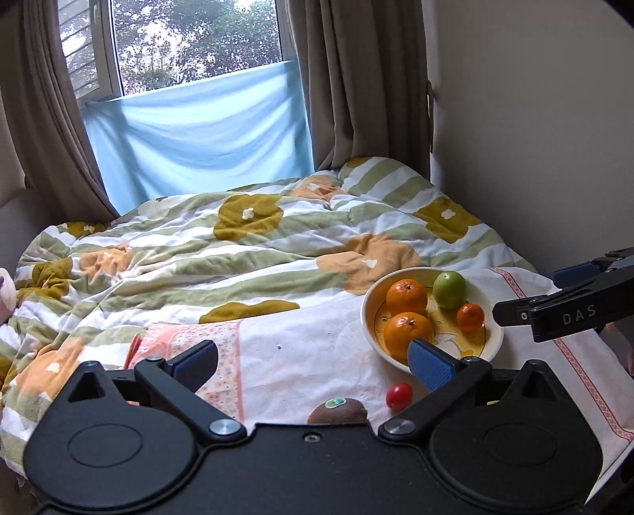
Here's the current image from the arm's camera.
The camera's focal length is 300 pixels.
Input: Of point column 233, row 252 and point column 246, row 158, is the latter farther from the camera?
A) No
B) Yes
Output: B) Yes
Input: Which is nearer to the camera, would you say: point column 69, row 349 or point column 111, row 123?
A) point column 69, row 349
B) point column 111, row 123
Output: A) point column 69, row 349
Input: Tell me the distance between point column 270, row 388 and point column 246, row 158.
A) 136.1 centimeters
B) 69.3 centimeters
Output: A) 136.1 centimeters
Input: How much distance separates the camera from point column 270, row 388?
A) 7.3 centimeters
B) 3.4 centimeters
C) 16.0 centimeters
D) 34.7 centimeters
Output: D) 34.7 centimeters
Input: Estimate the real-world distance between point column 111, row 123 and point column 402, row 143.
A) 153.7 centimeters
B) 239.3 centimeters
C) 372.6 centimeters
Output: A) 153.7 centimeters
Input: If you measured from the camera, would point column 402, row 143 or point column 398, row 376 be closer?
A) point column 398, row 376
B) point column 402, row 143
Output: A) point column 398, row 376
